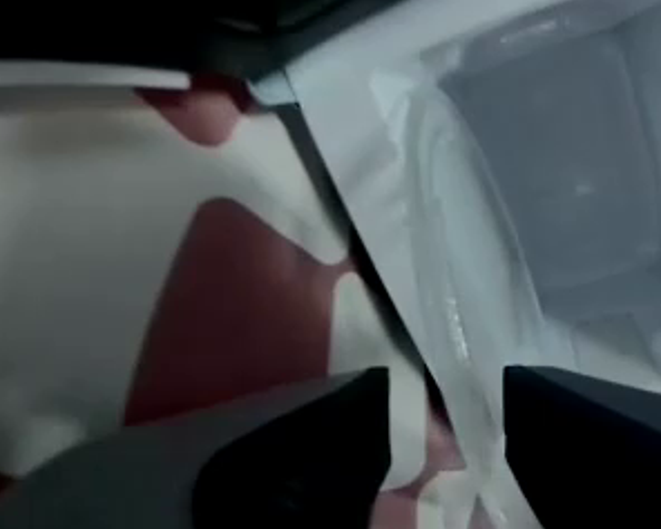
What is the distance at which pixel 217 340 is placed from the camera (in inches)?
3.85

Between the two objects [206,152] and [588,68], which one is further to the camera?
[588,68]

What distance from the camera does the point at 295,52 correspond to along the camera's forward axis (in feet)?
0.324

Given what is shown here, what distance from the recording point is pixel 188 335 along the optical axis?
9.1 centimetres

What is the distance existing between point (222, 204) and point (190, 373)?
51 mm

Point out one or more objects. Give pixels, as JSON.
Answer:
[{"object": "clear glass turntable plate", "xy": [443, 309]}]

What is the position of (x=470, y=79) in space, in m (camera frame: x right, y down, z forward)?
(0.135, -0.191, 0.291)

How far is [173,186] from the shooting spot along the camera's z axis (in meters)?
0.097

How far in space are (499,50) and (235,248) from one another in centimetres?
30.0

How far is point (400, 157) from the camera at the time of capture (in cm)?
11.6

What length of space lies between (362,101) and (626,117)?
32.3cm

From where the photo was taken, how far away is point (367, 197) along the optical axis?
4.96 inches

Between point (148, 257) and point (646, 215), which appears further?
point (646, 215)

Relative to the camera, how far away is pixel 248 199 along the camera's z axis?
11.8 centimetres

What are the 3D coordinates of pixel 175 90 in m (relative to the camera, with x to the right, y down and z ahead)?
(-0.053, -0.053, 0.102)

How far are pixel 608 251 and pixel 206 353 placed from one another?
0.402m

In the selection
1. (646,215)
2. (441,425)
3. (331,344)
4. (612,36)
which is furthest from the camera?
(646,215)

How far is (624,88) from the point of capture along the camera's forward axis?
0.219m
